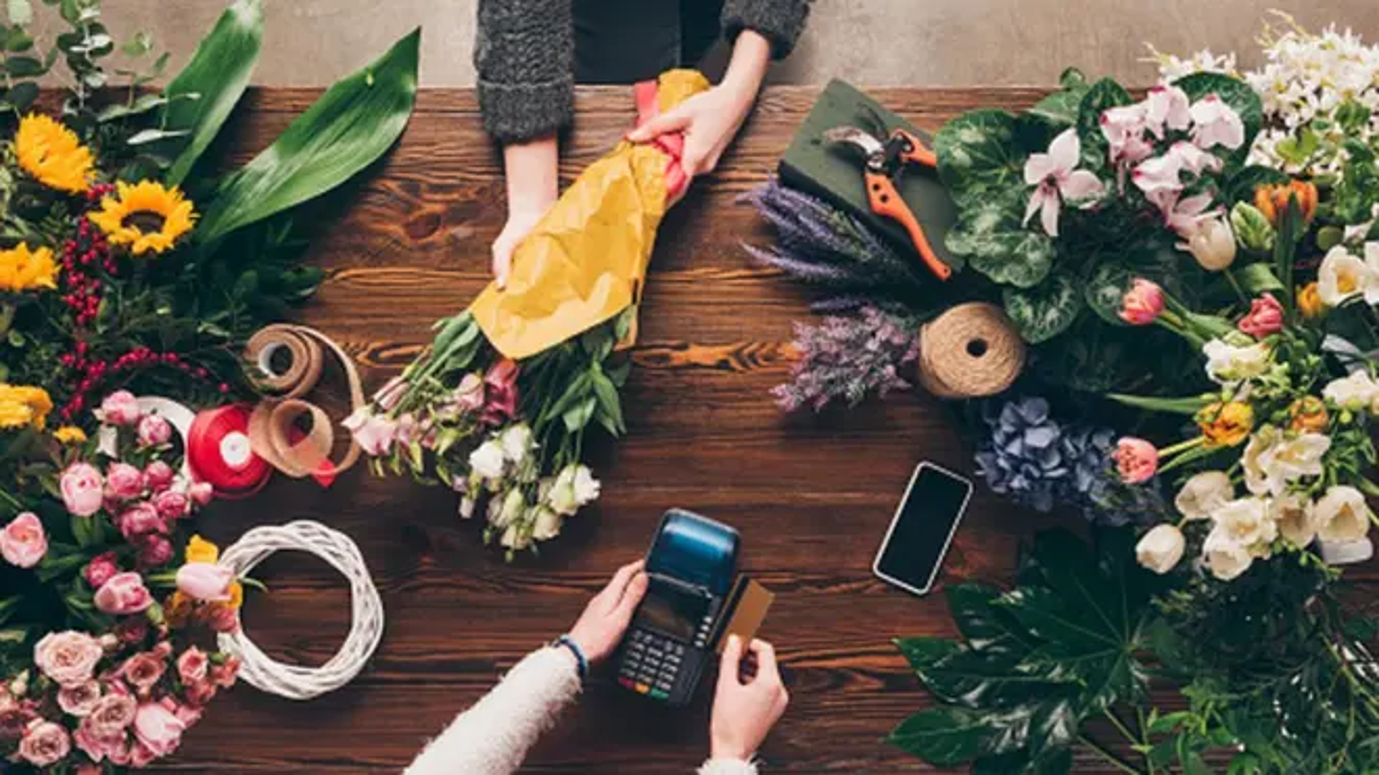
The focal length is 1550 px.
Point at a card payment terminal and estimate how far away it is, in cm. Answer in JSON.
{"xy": [680, 606], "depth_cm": 160.5}
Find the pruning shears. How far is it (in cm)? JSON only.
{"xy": [886, 180], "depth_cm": 155.5}
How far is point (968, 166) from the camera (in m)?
1.480
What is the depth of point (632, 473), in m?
1.626
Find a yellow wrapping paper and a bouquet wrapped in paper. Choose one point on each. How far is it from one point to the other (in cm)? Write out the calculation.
Yellow wrapping paper: pixel (586, 245), depth ~ 154.8 cm
Bouquet wrapped in paper: pixel (540, 347), depth ~ 152.4 cm
Gap across the image ~ 11.1 cm
Depth gap = 154.8 - 152.4 = 2.4 cm
Total distance = sqrt(gap across the image**2 + depth gap**2) = sqrt(11.1**2 + 2.4**2) = 11.4 cm
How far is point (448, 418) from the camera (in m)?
1.540
